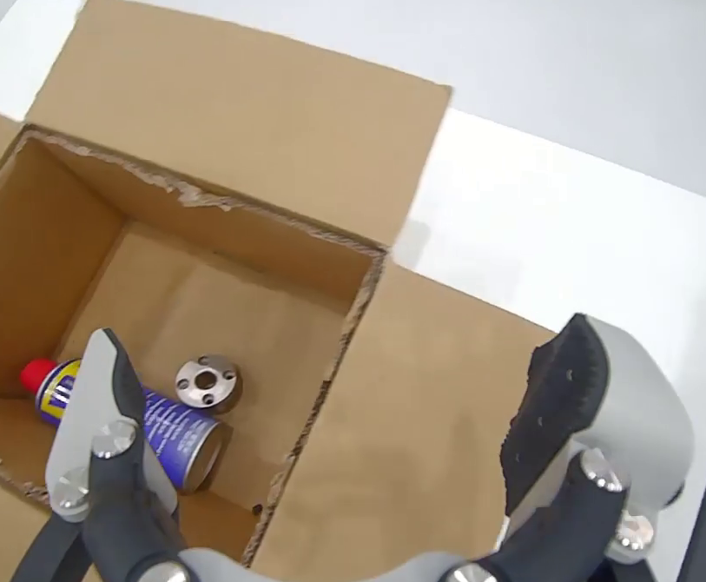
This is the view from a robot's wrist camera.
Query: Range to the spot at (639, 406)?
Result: It's 2.9 inches away.
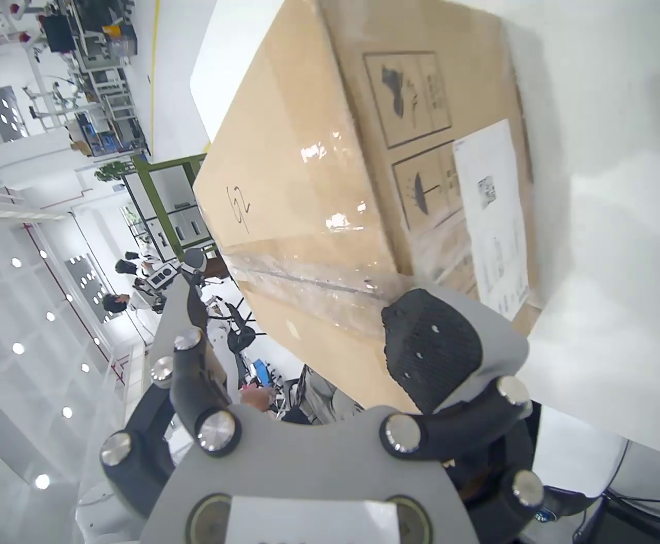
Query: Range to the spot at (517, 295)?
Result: It's 6.8 inches away.
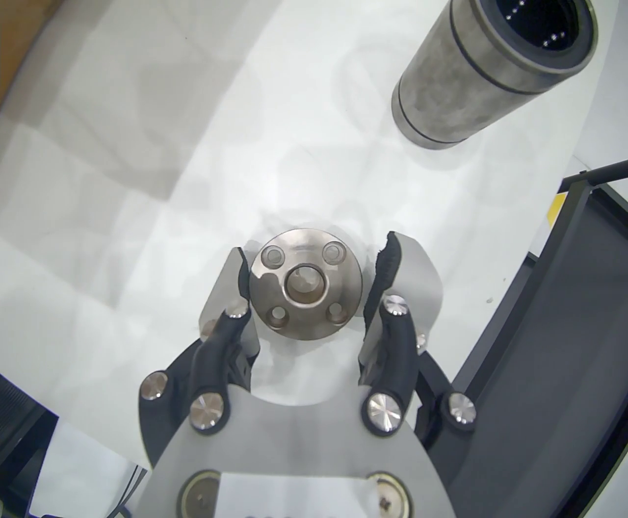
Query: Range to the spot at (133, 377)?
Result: It's 5.5 inches away.
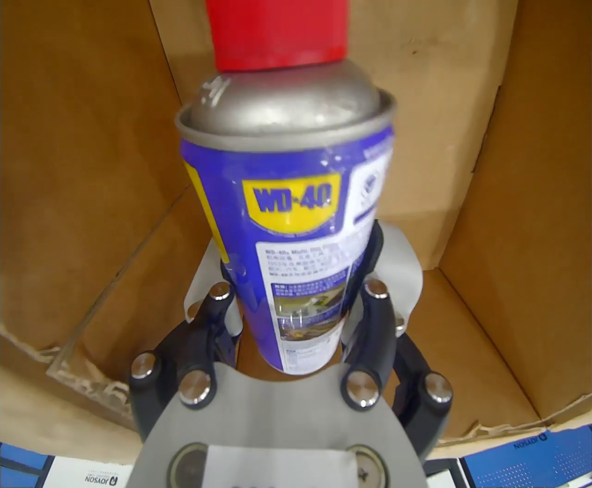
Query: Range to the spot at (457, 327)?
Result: It's 7.4 inches away.
